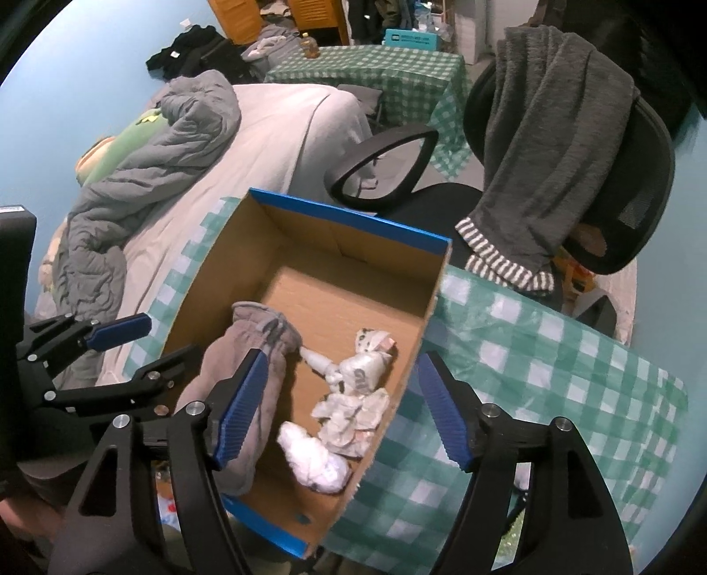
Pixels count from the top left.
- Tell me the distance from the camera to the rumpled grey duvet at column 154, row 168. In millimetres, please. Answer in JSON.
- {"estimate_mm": 768}
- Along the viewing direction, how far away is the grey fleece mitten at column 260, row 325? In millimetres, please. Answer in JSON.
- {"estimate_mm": 268}
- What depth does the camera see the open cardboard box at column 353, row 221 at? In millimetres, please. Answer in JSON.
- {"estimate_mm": 251}
